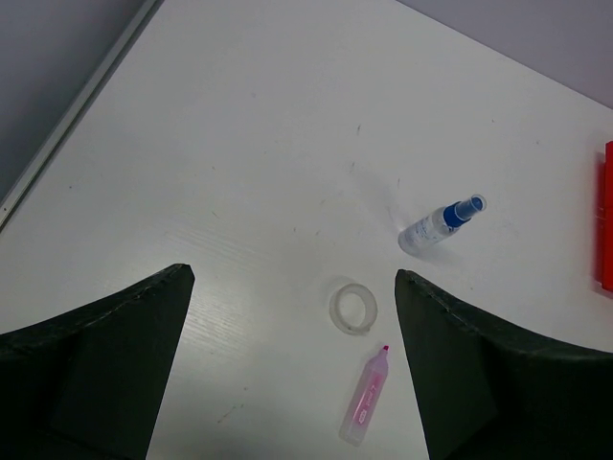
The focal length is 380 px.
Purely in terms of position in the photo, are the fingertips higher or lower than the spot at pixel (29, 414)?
higher

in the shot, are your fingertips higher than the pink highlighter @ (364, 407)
yes

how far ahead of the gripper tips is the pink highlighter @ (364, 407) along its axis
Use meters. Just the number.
0.025

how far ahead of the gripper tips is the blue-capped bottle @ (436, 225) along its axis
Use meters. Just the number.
0.170

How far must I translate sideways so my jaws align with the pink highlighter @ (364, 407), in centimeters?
right 6.5

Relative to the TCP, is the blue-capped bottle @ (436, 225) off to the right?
yes

